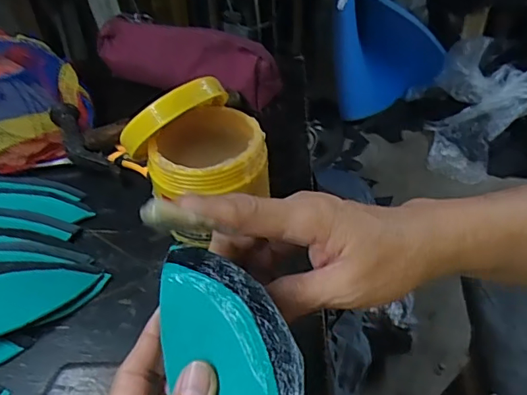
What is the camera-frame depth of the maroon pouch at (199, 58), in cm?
59.2
